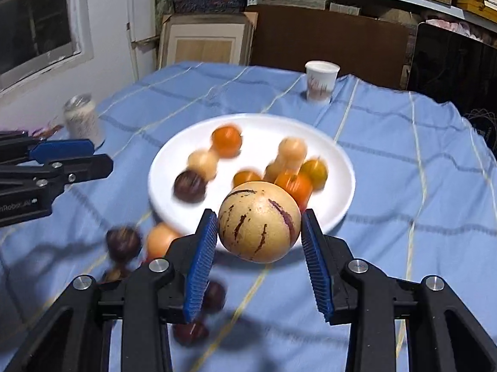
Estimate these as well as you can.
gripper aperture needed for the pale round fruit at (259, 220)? Around 3.8cm across.
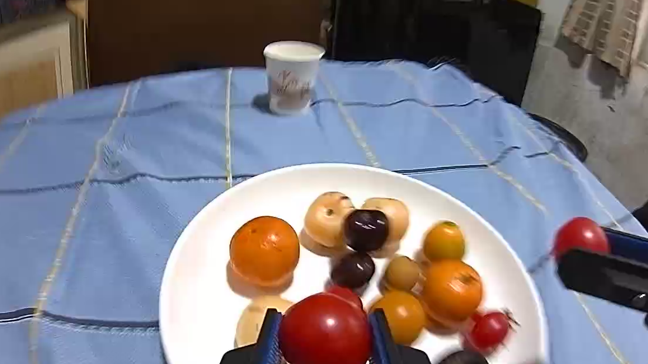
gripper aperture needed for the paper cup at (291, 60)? Around 5.9cm across.
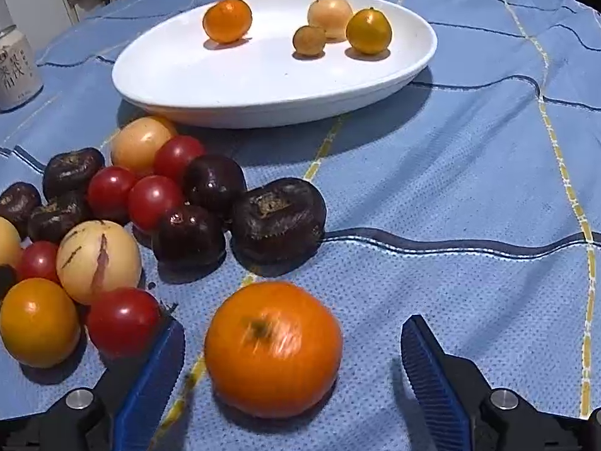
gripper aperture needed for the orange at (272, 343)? Around 4.3cm across.
